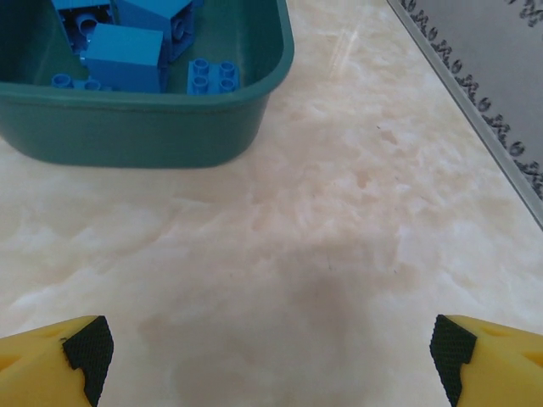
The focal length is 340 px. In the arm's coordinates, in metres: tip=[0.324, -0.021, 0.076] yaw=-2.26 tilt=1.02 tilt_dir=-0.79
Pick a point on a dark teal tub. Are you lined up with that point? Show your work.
Dark teal tub: pixel (174, 129)
Where the gripper would land, going straight down: (250, 364)
Offset right in the image ~ -0.042 m
Offset up in the image ~ 0.090 m
Image right, in the arm's axes = (cos(yaw), sin(yaw)) = (cos(-2.26), sin(-2.26)) = (-0.636, -0.772)
Image up, in the arm's axes = (-sin(yaw), cos(yaw)) = (0.772, -0.636)
Move = offset right * image right + offset up * image up = -0.042 * (-0.636, -0.772) + 0.090 * (0.772, -0.636) = (0.096, -0.025) m
Goal = tip + move = (0.324, -0.021) + (0.096, -0.025) = (0.420, -0.046) m
Length of the move = sqrt(0.096**2 + (-0.025)**2) = 0.099 m
Lined up (within 0.02 m)? 0.099 >= 0.02, so no
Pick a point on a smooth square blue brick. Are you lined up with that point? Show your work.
Smooth square blue brick: pixel (170, 17)
Where the gripper would land, going straight down: (250, 364)
Offset right in the image ~ -0.060 m
Offset up in the image ~ 0.192 m
Image right, in the arm's axes = (cos(yaw), sin(yaw)) = (cos(-2.26), sin(-2.26)) = (-0.636, -0.772)
Image up, in the arm's axes = (-sin(yaw), cos(yaw)) = (0.772, -0.636)
Move = offset right * image right + offset up * image up = -0.060 * (-0.636, -0.772) + 0.192 * (0.772, -0.636) = (0.186, -0.076) m
Goal = tip + move = (0.324, -0.021) + (0.186, -0.076) = (0.510, -0.097) m
Length of the move = sqrt(0.186**2 + (-0.076)**2) = 0.201 m
Lined up (within 0.02 m)? 0.201 >= 0.02, so no
